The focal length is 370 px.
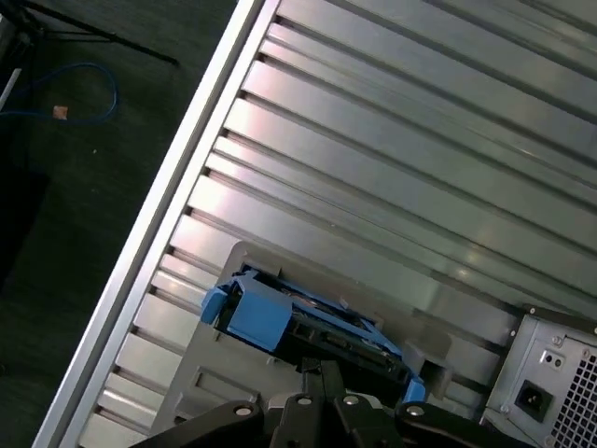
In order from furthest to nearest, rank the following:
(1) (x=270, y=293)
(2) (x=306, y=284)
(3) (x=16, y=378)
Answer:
(3) (x=16, y=378), (2) (x=306, y=284), (1) (x=270, y=293)

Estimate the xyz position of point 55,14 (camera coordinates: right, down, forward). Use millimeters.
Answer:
(-620, -545, 930)

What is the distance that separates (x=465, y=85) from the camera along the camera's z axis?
348 mm

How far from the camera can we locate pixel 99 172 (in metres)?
1.134

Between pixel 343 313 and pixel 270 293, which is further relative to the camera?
pixel 343 313

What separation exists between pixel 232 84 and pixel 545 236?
1.079 ft

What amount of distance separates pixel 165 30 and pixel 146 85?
0.188 meters

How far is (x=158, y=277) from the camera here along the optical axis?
0.337 meters

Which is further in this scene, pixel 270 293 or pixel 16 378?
pixel 16 378

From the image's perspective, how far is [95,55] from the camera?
115.2 centimetres

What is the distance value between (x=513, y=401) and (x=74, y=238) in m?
1.195

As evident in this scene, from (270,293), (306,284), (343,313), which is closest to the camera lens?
(270,293)

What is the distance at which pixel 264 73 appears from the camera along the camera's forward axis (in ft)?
1.130

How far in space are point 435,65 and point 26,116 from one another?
1267 millimetres

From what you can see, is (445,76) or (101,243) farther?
(101,243)

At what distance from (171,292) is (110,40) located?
3.305 ft

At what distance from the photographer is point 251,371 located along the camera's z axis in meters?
0.327

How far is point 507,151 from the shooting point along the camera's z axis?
1.142ft

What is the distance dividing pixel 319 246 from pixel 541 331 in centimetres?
21.2

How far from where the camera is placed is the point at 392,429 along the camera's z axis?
9.1cm

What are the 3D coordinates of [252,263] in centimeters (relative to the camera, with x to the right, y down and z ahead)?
(-3.9, 3.0, 31.2)

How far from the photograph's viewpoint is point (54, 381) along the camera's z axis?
110.5 cm

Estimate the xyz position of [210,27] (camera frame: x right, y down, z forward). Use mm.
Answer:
(-280, -636, 1157)
